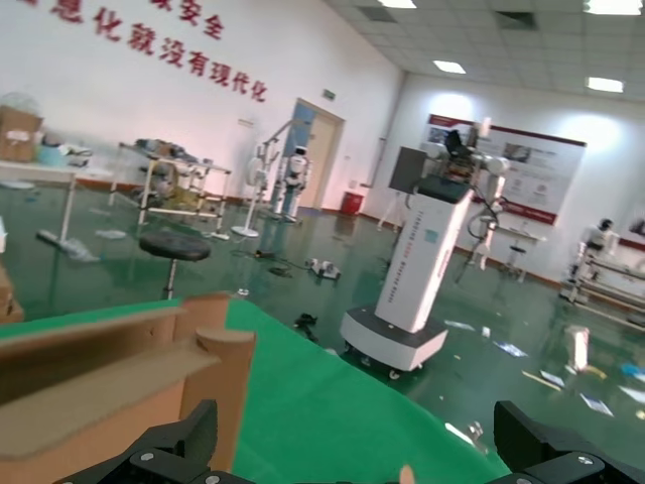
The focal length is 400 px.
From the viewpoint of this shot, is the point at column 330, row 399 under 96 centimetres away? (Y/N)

Y.

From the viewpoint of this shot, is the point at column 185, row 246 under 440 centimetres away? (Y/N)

Y.

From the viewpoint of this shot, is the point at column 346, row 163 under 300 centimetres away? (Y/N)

N.

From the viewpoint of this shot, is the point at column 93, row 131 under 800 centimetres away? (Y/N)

Y.

